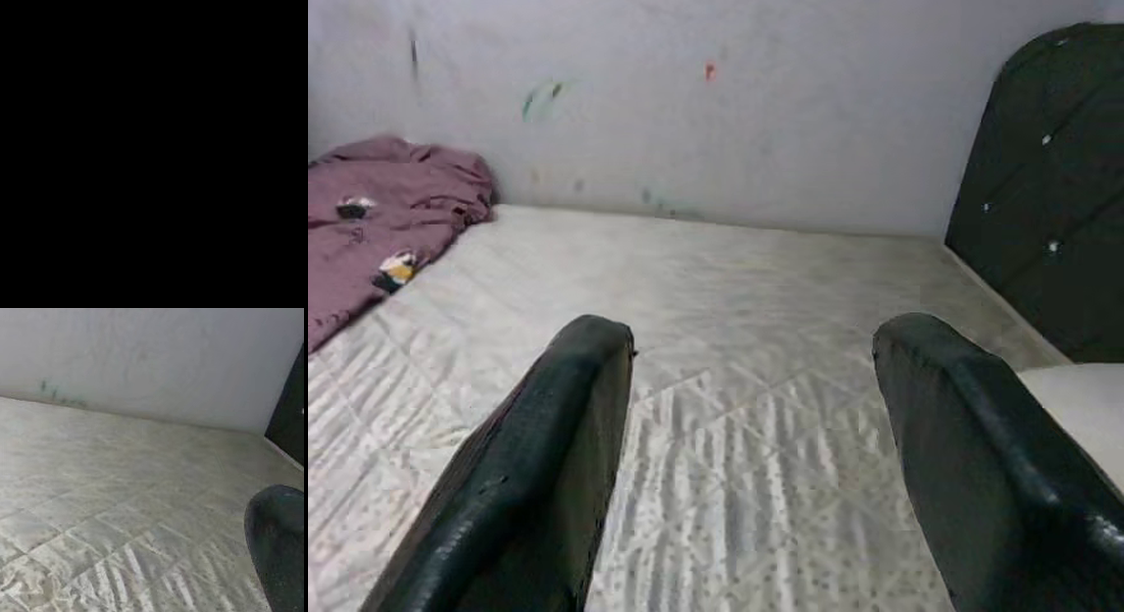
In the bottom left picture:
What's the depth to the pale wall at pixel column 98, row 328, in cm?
131.4 cm
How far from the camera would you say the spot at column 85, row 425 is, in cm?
126.3 cm
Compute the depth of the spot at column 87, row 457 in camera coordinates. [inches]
41.6 in
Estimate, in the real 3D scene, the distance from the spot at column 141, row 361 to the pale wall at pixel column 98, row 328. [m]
0.175 m
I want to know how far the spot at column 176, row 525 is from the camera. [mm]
883 mm
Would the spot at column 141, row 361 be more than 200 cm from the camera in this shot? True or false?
false
